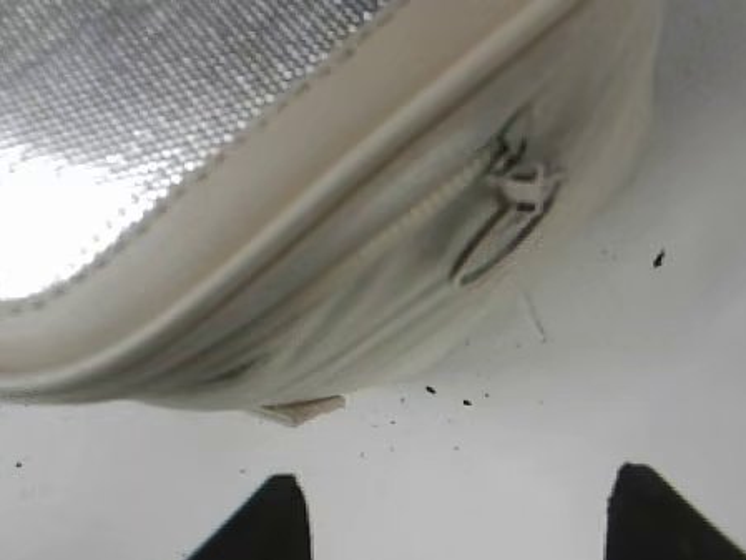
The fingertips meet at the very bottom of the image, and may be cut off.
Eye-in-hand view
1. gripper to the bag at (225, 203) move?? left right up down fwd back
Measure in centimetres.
2.7 centimetres to the left; 5.1 centimetres up; 0.4 centimetres back
